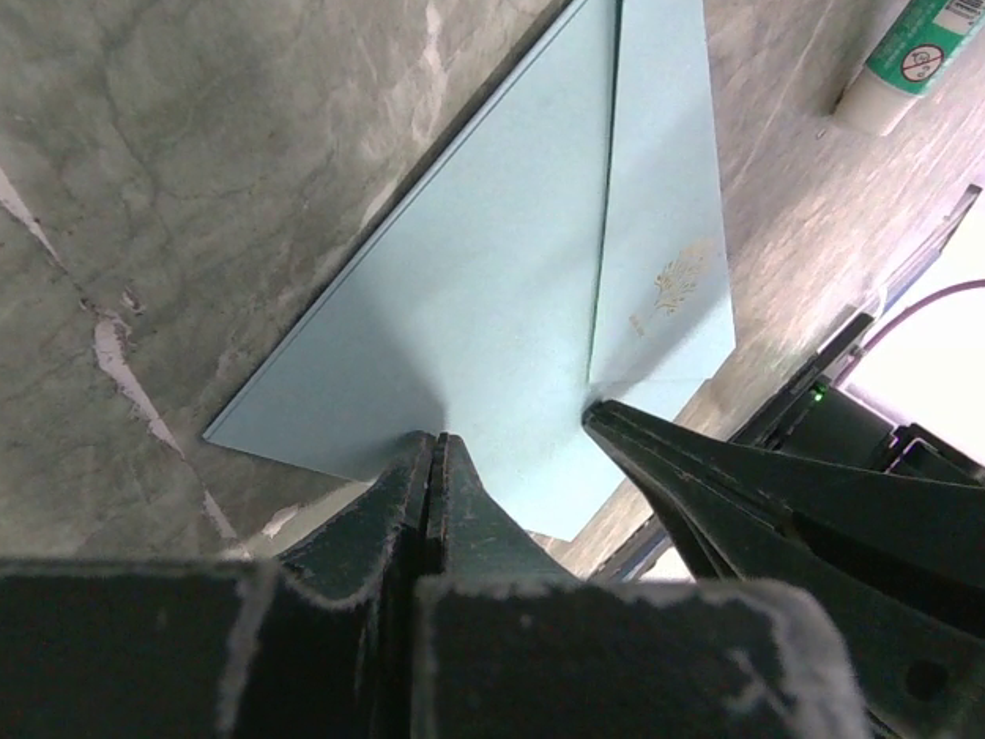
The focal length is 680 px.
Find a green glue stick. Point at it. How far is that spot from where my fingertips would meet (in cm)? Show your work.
Where the fingertips would meet: at (435, 445), depth ≈ 14.9 cm
Green glue stick: at (913, 65), depth ≈ 18.8 cm
Forward = object depth − fingertip depth = 18.8 − 14.9 = 3.9 cm
Right of the fingertips ≈ 13.2 cm
Down from the fingertips ≈ -10.1 cm
Total distance = √(forward² + right² + down²) = √(3.9² + 13.2² + (-10.1)²) = 17.1 cm
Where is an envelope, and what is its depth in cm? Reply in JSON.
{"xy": [527, 298], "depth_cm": 14.6}
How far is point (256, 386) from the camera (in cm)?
10.4
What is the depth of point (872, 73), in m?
0.196
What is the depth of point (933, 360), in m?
0.719
